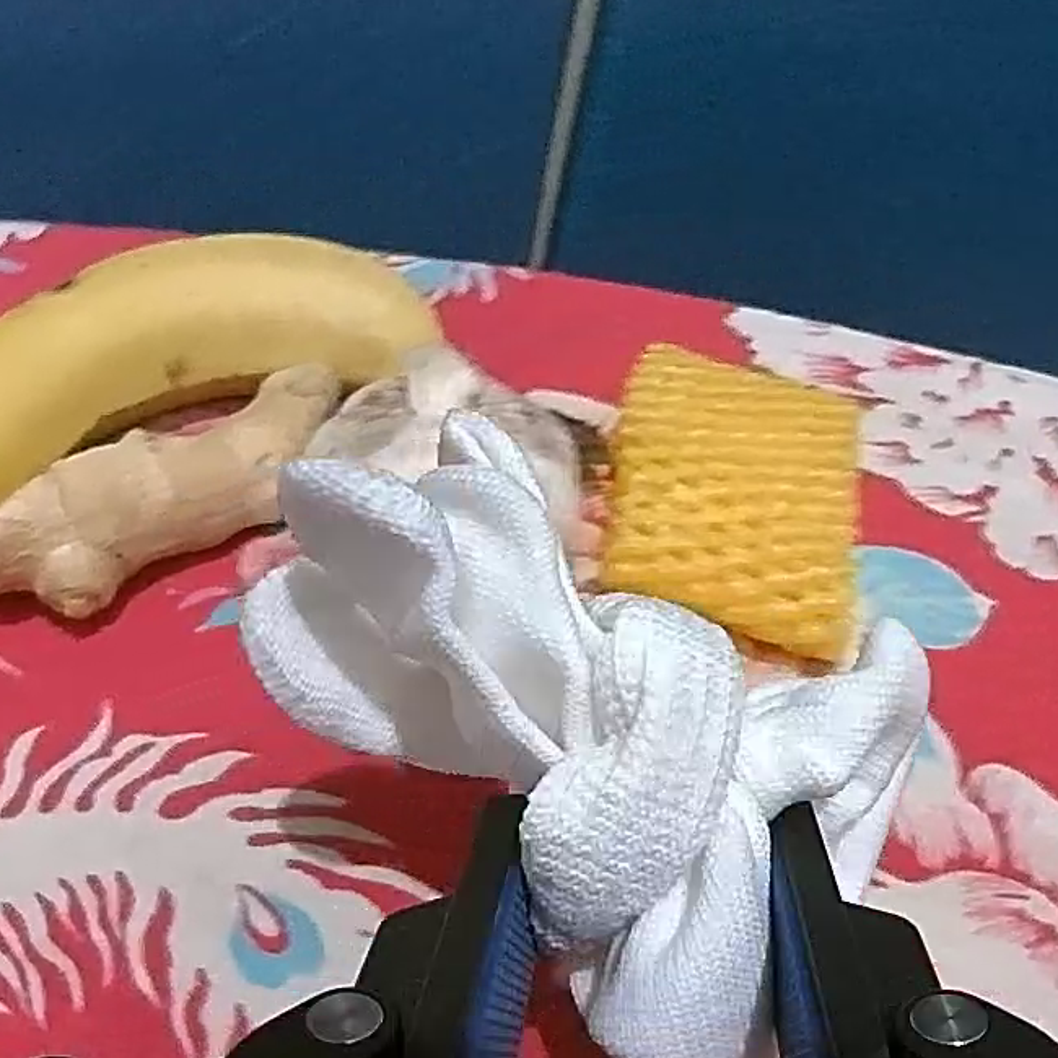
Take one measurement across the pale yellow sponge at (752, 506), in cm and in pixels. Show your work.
Physical span ≈ 5.3 cm
Opposite edges: (612, 466), (855, 536)
Apparent span = √((855 - 612)² + (536 - 466)²) = 253 px
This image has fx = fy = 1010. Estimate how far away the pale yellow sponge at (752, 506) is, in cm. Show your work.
Distance from the camera = focal length × physical span / apparent span = 1010 × 5.3 / 253 = 21.2 cm
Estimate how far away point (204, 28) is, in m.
0.328
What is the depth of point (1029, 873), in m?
0.180
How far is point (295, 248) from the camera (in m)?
0.217
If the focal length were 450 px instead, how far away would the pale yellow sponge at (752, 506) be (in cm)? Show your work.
Distance from the camera = focal length × physical span / apparent span = 450 × 5.3 / 253 = 9.4 cm
